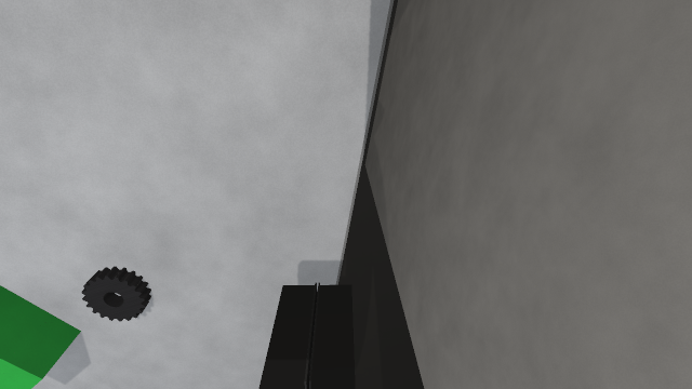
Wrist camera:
the surface at x=671, y=113 depth value: 182 mm
the block at pixel x=29, y=341 depth value: 232 mm
the gear at pixel x=112, y=302 depth value: 241 mm
the surface at x=114, y=377 depth value: 284 mm
the surface at x=677, y=312 depth value: 167 mm
